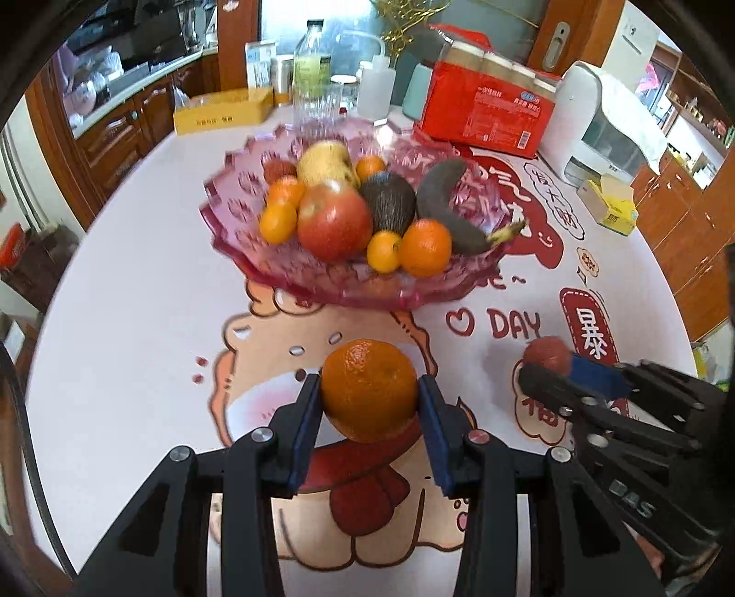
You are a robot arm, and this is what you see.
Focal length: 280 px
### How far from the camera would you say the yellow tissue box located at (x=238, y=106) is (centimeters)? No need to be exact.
It's 36 centimeters away.

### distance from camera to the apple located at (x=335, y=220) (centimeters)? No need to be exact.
Its depth is about 21 centimeters.

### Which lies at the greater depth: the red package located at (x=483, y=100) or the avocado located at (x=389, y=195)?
I think the red package.

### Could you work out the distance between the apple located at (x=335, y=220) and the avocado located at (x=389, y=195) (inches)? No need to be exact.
They're about 3 inches apart.

